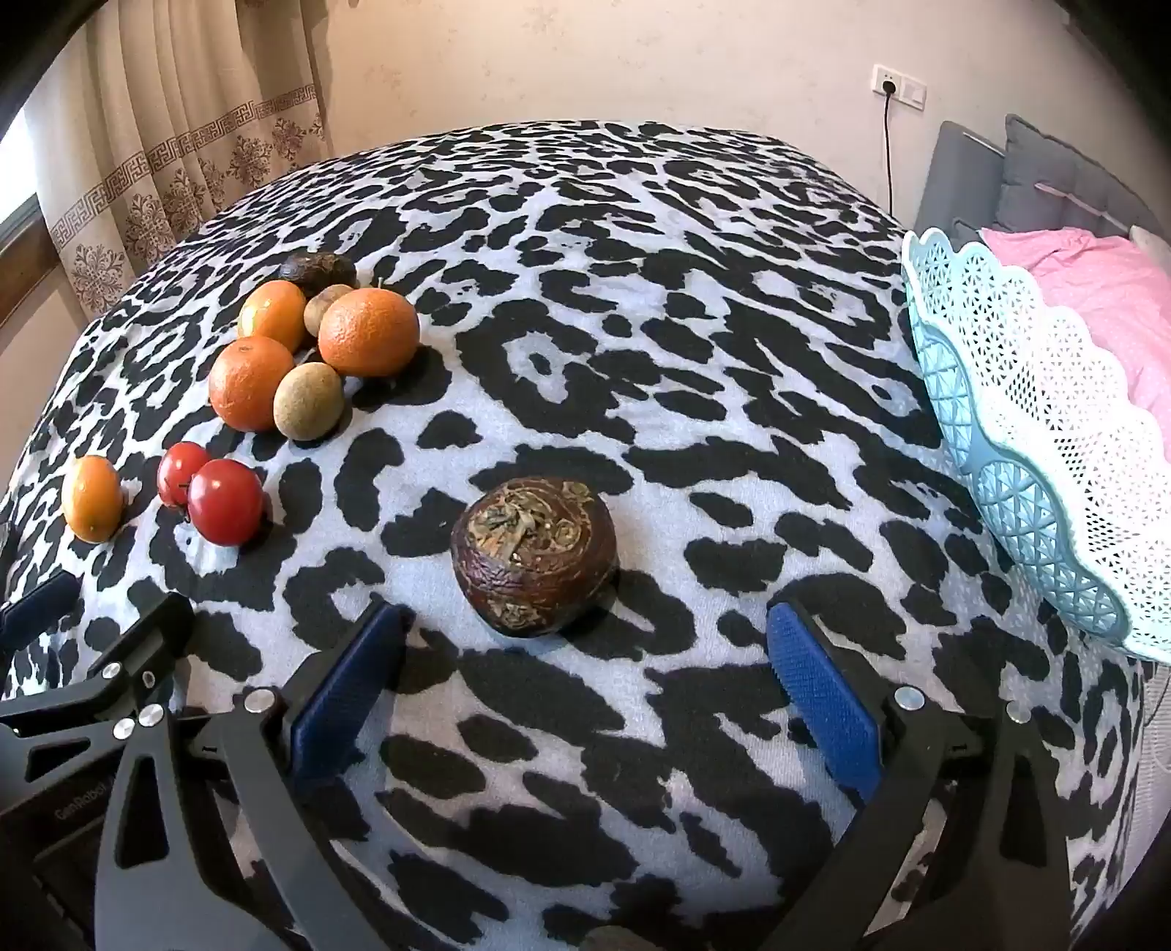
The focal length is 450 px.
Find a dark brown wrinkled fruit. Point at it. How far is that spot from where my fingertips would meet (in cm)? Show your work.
Where the fingertips would meet: at (584, 603), depth ≈ 12.9 cm
Dark brown wrinkled fruit: at (534, 553), depth ≈ 9.8 cm
Ahead = object depth - fingertip depth = 9.8 - 12.9 = -3.1 cm
Right of the fingertips ≈ -1.1 cm
Down from the fingertips ≈ -2.0 cm
Total distance = sqrt(ahead^2 + right^2 + down^2) = sqrt((-3.1)^2 + (-1.1)^2 + (-2.0)^2) = 3.8 cm
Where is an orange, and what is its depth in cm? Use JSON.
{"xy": [367, 335], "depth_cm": 13.8}
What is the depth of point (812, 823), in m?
0.071
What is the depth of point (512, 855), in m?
0.072
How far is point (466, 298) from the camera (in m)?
0.187
